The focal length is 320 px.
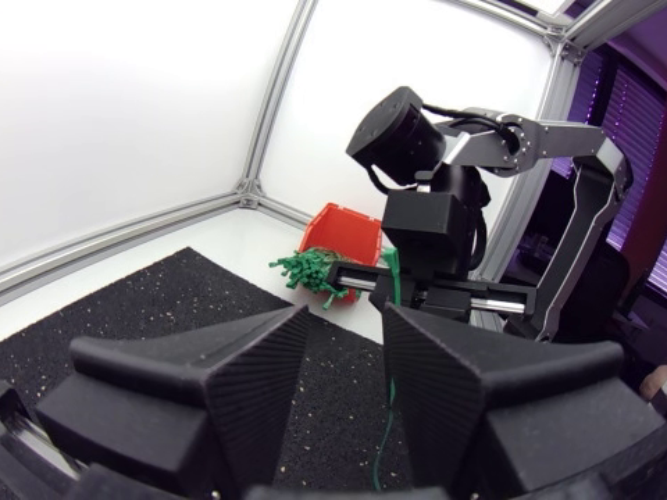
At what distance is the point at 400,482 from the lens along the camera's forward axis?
0.278 metres

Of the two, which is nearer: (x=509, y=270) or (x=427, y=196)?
(x=427, y=196)

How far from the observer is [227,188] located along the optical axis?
0.854 metres

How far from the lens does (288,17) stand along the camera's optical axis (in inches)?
27.55

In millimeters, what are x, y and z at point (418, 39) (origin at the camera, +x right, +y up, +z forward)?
(220, 545, 665)

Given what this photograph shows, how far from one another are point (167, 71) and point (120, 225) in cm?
30.8

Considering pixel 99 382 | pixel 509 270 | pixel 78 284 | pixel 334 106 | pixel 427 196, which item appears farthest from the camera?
pixel 509 270

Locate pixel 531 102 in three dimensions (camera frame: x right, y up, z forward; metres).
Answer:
(0.510, 0.373, 0.628)

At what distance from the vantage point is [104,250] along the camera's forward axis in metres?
0.465

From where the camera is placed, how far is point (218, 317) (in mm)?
444

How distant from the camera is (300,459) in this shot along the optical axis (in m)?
0.282

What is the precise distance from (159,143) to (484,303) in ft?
2.047

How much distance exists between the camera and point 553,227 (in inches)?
62.08

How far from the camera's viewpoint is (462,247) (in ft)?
0.652

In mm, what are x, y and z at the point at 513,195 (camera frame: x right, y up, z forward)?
(451, 132, 691)

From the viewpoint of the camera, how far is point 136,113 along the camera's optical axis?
1.479ft

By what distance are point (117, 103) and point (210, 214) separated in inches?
15.80

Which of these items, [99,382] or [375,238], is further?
[375,238]

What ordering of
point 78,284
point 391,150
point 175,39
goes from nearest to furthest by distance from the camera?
point 391,150 < point 78,284 < point 175,39

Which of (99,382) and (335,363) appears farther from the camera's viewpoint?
(335,363)

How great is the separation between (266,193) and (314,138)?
22.9cm

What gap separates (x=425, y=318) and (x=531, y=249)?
1.981m

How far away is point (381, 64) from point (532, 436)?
2.827 feet
